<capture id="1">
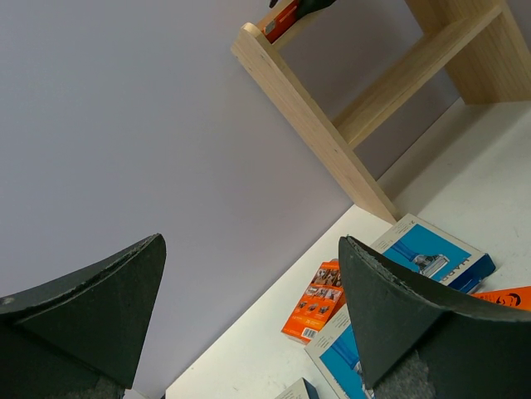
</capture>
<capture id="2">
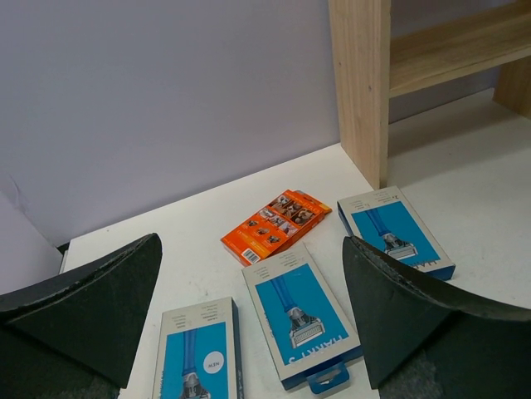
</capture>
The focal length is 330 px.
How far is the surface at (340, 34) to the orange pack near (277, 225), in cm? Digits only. 35.7
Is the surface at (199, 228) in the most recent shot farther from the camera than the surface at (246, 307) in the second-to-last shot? no
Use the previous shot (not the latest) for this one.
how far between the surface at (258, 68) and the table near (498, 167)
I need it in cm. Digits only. 48.4
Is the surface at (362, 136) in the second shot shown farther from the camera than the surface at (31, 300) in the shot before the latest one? yes
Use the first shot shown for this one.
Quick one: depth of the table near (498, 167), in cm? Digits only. 59.8
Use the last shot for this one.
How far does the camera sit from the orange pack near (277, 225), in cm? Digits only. 59.5
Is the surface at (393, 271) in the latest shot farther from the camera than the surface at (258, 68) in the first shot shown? no
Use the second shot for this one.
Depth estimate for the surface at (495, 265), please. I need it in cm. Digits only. 47.2
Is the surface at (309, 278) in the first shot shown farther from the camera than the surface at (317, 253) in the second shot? yes
